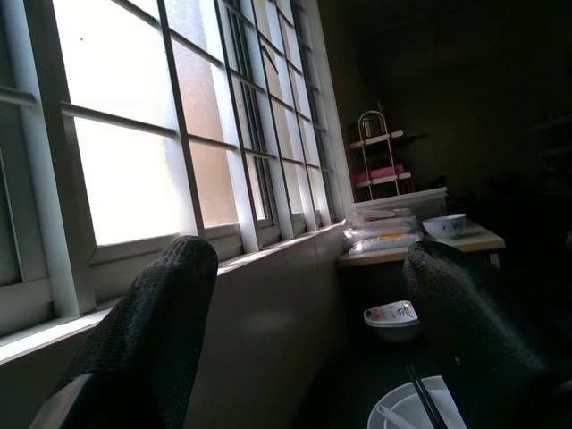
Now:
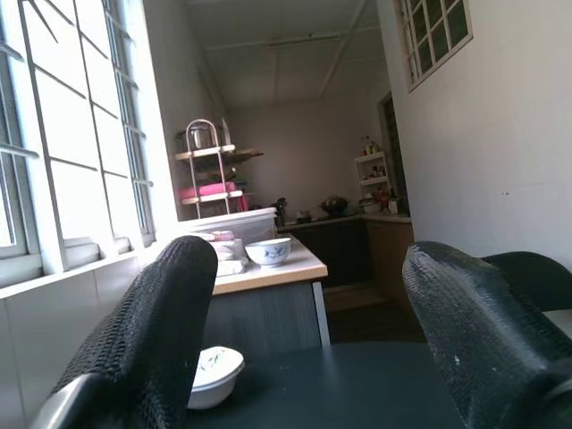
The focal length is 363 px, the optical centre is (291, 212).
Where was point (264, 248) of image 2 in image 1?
[440, 222]
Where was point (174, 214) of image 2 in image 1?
[351, 196]
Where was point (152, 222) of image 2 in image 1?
[332, 202]
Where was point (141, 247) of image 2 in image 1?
[330, 223]
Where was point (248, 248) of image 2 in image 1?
[425, 223]
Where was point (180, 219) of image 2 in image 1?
[355, 200]
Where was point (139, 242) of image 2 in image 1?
[328, 219]
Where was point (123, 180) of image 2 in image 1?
[317, 170]
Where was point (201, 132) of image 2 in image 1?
[371, 122]
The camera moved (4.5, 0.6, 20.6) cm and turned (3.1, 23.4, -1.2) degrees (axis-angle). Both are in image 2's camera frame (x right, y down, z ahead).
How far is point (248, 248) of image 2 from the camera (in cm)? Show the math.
Match in image 1: (425, 223)
Lens distortion: small
Corrected for the turn = (425, 223) rotated by (-3.1, -23.4, 1.2) degrees = (271, 243)
Shift in x = 271 - 248 = 23 px
Pixels from centre = 271 - 291 = -20 px
Depth = (focal length × move right - pixels from centre × move ahead) / shift = (363 × 4.5 - (-20) × 20.6) / 23 = (1633.5 - (-412)) / 23 = 2045.5 / 23 = 88.9 cm
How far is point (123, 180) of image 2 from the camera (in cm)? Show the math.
Match in image 1: (317, 170)
Lens distortion: small
Corrected for the turn = (317, 170) rotated by (-3.1, -23.4, 1.2) degrees = (165, 187)
Shift in x = 165 - 123 = 42 px
Pixels from centre = 165 - 291 = -126 px
Depth = (focal length × move right - pixels from centre × move ahead) / shift = (363 × 4.5 - (-126) × 20.6) / 42 = (1633.5 - (-2595.6)) / 42 = 4229.1 / 42 = 100.7 cm
